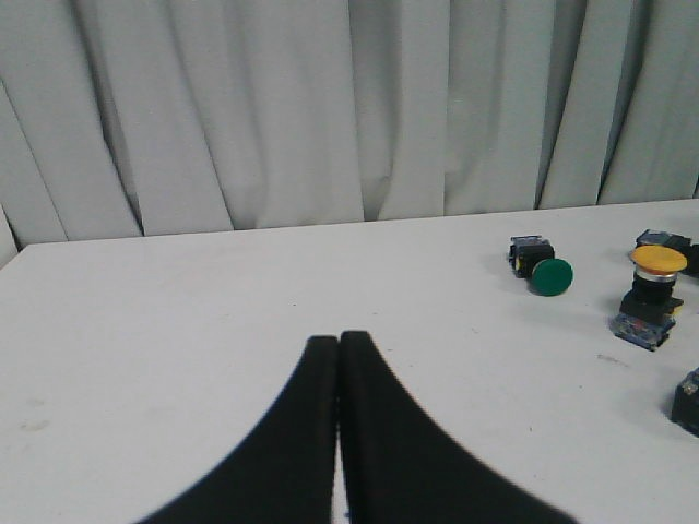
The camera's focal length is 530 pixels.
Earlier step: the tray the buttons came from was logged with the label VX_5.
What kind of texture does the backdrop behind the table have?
Vertical folds, like a curtain

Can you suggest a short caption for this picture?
Colored push buttons on a white table

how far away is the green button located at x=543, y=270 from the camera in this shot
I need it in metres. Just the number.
0.522

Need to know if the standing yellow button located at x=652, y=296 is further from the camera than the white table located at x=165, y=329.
Nope.

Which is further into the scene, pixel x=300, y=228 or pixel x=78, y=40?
pixel x=300, y=228

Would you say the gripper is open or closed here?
Closed

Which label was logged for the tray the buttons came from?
The tray was logged with the label VX_5.

